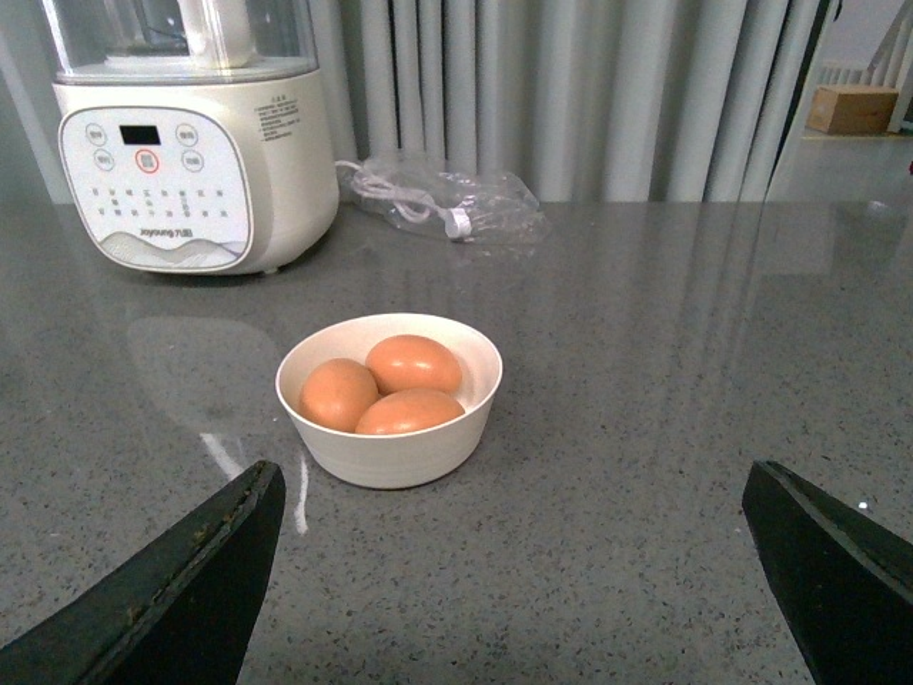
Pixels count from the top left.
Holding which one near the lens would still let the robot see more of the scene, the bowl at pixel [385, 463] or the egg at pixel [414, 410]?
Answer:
the egg
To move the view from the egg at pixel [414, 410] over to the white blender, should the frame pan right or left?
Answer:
left
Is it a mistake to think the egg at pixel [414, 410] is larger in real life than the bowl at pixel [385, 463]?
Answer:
yes
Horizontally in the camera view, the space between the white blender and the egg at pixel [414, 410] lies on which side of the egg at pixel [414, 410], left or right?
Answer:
left
